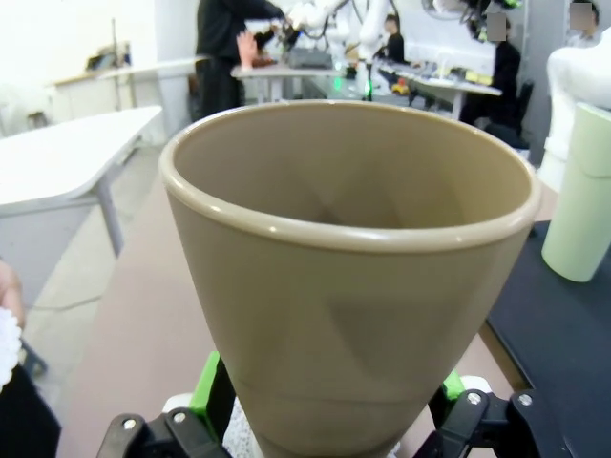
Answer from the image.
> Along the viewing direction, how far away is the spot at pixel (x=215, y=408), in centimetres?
9.8
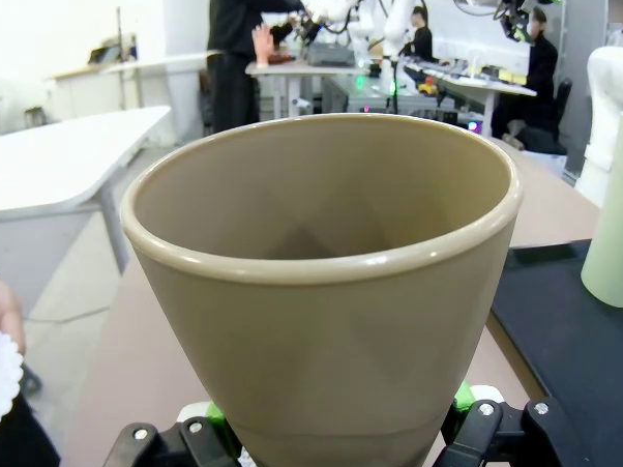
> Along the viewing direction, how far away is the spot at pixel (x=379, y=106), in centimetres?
191.4
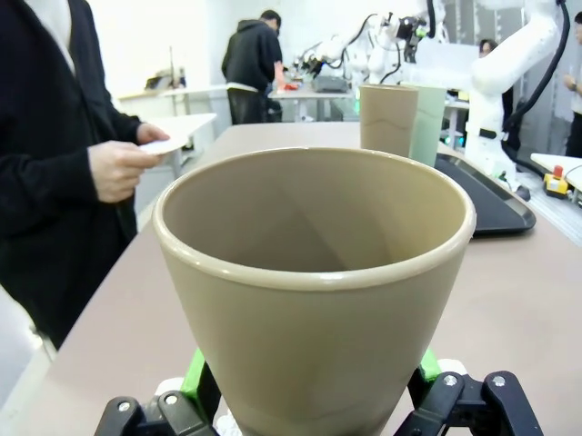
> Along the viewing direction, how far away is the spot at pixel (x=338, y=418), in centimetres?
8.1
